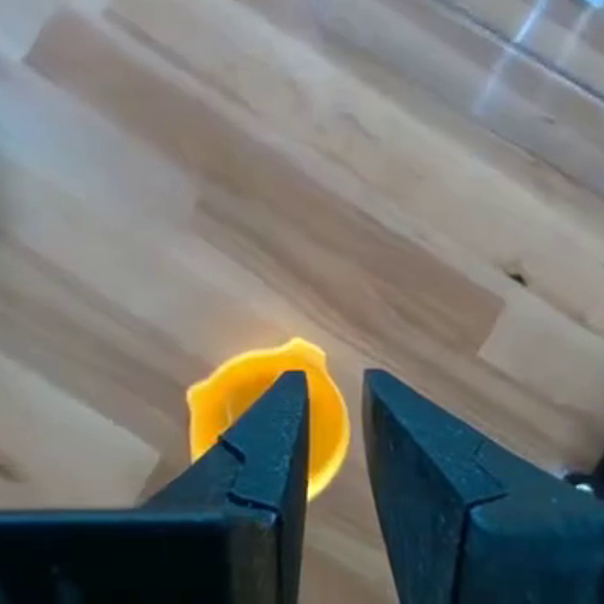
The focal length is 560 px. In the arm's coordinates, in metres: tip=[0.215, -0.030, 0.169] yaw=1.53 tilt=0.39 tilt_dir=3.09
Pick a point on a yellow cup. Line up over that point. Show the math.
Yellow cup: at (226, 392)
Going straight down, the gripper lands at: (307, 342)
Offset right in the image ≈ -0.039 m
Offset up in the image ≈ -0.023 m
Image right, in the arm's axes = (cos(yaw), sin(yaw)) = (cos(1.53), sin(1.53)) = (0.041, 0.999)
Image up, in the arm's axes = (-sin(yaw), cos(yaw)) = (-0.999, 0.041)
Move = offset right × image right + offset up × image up = -0.039 × (0.041, 0.999) + (-0.023) × (-0.999, 0.041) = (0.021, -0.040) m
Goal = tip + move = (0.215, -0.030) + (0.021, -0.040) = (0.236, -0.070) m
Length of the move = √(0.021² + (-0.040)²) = 0.045 m
Lined up to begin with (within 0.02 m)? 0.045 ≥ 0.02, so no
